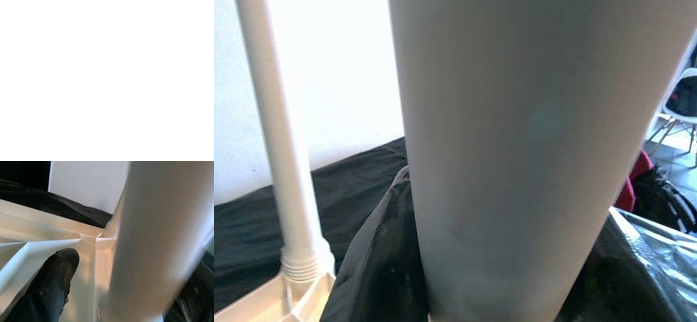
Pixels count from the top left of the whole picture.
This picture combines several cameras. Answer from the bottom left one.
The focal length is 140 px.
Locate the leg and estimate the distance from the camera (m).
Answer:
(157, 244), 0.050 m

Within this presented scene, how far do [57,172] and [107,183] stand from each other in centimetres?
21.3

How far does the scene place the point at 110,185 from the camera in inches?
22.62

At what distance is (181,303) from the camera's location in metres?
0.066

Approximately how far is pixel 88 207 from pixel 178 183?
0.587 m

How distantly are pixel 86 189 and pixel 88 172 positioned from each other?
0.218 ft

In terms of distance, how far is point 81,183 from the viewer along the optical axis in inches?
22.45

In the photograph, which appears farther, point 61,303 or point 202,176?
point 61,303

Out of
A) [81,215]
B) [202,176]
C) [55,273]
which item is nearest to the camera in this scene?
[202,176]

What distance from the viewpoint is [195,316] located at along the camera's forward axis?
6.1 cm

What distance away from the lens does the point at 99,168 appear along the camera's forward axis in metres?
0.550

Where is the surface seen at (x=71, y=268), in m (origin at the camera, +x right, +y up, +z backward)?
(-0.022, -0.017, -0.082)

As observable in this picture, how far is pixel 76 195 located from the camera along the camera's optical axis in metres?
0.587

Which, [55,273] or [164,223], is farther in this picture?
[55,273]

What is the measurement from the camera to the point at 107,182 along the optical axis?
0.570 meters

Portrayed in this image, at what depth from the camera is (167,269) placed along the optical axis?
5.1 cm

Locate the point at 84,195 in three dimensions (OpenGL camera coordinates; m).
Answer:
(-0.100, 0.192, -0.587)
